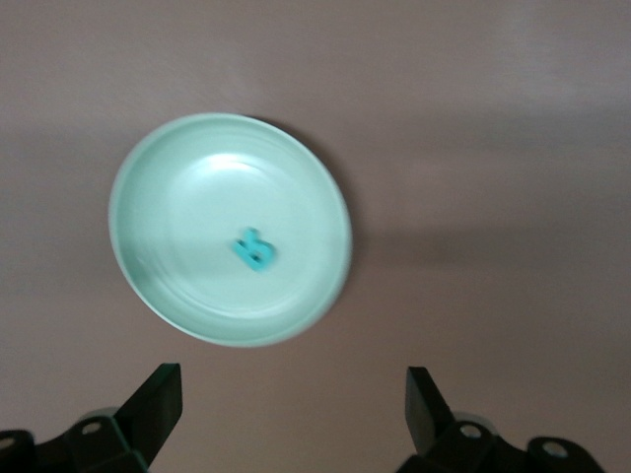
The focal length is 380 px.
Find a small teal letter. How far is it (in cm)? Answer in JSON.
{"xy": [254, 250], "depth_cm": 32.7}
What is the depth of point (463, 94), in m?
0.293
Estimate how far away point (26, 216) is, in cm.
34.6
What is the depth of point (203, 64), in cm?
29.8
